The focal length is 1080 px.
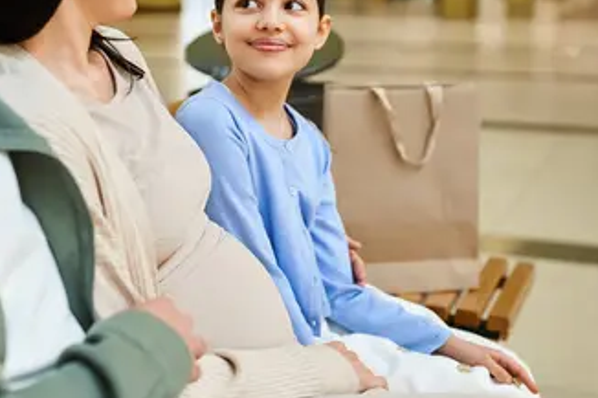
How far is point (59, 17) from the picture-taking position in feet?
4.41

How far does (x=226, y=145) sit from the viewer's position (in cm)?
168

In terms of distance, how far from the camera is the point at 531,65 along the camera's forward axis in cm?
1153

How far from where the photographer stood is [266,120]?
1870mm

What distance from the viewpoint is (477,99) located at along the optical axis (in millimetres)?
2485

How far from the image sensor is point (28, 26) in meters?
1.28

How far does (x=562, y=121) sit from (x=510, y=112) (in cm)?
53

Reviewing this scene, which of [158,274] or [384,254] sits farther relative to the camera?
[384,254]

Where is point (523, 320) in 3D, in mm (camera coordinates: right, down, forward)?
(745, 400, 3630)

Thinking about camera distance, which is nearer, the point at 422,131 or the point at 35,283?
the point at 35,283

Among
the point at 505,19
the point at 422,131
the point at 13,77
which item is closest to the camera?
the point at 13,77

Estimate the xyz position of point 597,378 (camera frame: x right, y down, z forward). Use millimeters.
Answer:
(855, 514, 3149)

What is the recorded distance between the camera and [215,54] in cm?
308

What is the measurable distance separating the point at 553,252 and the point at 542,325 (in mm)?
882

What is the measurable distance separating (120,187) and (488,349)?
34.9 inches

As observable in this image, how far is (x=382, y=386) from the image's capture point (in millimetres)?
1479

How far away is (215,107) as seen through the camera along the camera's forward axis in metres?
1.72

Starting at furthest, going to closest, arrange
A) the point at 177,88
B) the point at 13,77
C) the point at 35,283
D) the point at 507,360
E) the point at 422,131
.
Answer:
the point at 177,88
the point at 422,131
the point at 507,360
the point at 13,77
the point at 35,283

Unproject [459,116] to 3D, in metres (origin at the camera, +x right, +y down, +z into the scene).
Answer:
(0.37, -0.19, 2.49)

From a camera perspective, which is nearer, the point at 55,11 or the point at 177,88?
the point at 55,11

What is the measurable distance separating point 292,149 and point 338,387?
570mm

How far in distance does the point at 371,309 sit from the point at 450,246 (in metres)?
0.68

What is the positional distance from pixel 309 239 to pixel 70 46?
0.60 m
